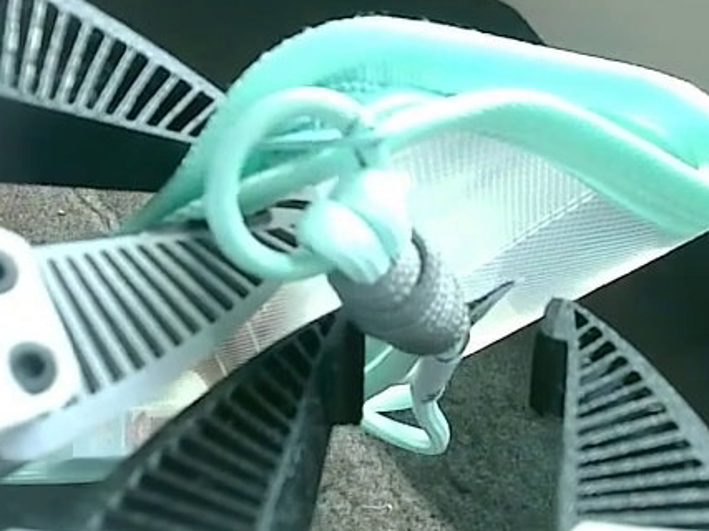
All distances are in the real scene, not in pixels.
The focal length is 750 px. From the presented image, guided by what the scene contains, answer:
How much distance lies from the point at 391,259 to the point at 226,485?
34 mm

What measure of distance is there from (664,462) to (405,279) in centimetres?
3.9

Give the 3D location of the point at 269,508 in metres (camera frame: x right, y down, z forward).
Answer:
(-0.010, 0.028, 0.090)

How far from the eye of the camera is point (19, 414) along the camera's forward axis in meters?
0.085

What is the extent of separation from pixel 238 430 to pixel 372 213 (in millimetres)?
32

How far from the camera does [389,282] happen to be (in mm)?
101

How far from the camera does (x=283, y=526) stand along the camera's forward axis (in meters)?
0.093

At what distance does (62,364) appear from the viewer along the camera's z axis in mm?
90

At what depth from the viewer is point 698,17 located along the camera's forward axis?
421 millimetres

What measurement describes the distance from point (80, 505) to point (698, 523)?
0.215 feet

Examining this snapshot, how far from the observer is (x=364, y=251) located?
0.315ft

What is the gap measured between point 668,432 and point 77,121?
0.333 ft

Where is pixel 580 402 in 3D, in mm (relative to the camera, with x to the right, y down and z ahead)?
(30, 18, 101)

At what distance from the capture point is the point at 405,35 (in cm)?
9.9

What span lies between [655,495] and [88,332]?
70 mm

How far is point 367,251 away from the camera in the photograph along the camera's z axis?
96mm

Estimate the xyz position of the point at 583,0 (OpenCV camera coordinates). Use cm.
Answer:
(15.1, -17.4, 48.2)

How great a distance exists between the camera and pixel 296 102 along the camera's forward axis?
0.097m
